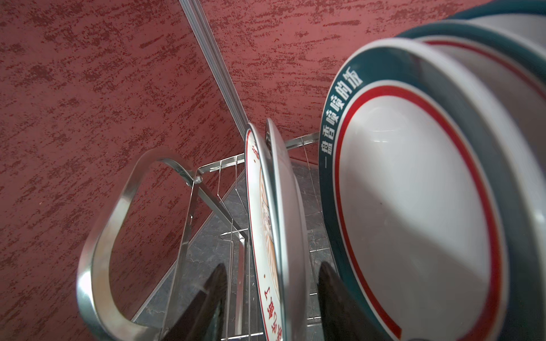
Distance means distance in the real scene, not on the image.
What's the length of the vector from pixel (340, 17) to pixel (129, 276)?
Approximately 0.737 metres.
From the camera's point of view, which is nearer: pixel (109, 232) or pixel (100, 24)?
Closer: pixel (109, 232)
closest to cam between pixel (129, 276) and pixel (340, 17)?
Pixel (340, 17), by the look of it.
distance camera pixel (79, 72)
Maybe 0.353 metres.
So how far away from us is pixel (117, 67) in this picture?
I'd say 0.395 metres.
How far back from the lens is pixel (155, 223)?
About 0.536 metres.
